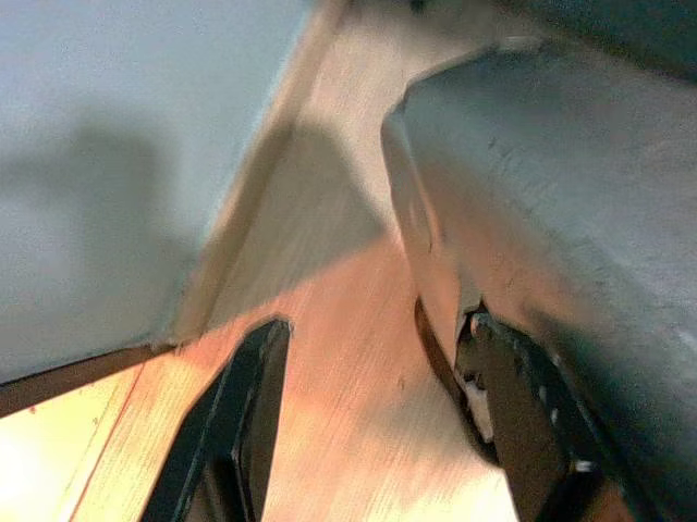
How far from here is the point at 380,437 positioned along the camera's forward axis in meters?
0.534

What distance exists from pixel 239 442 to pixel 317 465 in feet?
1.673

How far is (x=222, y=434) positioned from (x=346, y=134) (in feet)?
1.795

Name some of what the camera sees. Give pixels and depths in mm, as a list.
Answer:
- wooden floor (328, 327): 554 mm

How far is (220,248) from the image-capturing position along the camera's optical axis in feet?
1.755

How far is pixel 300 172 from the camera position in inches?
22.97

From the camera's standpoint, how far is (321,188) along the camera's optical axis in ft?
1.902

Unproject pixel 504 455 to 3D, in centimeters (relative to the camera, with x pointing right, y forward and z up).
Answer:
(3.2, 9.2, -4.1)

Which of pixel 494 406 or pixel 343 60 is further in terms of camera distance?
pixel 343 60

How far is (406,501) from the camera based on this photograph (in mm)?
523

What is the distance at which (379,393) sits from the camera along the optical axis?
540 millimetres

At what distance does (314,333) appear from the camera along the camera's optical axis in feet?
1.816

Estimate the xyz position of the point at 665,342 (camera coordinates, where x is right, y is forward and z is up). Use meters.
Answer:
(0.052, 0.072, -0.014)

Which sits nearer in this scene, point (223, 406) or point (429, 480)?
point (223, 406)

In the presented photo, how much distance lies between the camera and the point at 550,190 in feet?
0.335

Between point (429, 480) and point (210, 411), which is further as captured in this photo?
point (429, 480)

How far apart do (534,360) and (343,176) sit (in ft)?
1.682

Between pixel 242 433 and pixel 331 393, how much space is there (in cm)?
48.7
